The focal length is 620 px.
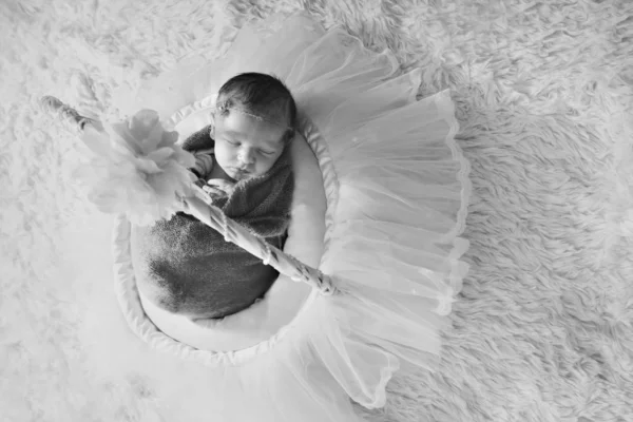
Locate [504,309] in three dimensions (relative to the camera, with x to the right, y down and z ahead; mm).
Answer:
(349, 183, 1157)

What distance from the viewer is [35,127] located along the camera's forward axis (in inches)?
57.9

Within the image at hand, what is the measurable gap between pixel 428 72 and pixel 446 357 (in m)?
0.55

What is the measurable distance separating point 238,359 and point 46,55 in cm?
88

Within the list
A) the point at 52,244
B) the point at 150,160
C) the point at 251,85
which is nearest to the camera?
the point at 150,160

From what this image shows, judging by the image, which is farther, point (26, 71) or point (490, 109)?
point (26, 71)

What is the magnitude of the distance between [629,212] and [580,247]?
0.10 m

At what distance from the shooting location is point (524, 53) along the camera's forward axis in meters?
1.15

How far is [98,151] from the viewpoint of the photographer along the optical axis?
2.24 ft

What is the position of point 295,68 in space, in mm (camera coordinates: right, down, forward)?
(-38, -264, 1152)

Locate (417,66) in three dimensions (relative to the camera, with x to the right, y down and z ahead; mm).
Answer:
(197, -281, 1220)

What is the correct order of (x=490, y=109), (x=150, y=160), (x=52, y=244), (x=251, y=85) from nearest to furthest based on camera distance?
(x=150, y=160) → (x=251, y=85) → (x=490, y=109) → (x=52, y=244)

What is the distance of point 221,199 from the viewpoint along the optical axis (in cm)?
103

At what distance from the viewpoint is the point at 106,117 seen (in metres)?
1.40

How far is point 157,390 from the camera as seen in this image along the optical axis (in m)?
1.28

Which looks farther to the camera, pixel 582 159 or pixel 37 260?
pixel 37 260

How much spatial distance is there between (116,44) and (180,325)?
692mm

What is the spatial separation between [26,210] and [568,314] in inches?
47.3

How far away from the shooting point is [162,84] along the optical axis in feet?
4.02

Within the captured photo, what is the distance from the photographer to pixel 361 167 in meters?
1.05

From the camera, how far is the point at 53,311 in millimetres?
1434

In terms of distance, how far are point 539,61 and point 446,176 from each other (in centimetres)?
28

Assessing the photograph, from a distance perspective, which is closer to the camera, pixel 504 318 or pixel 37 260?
pixel 504 318
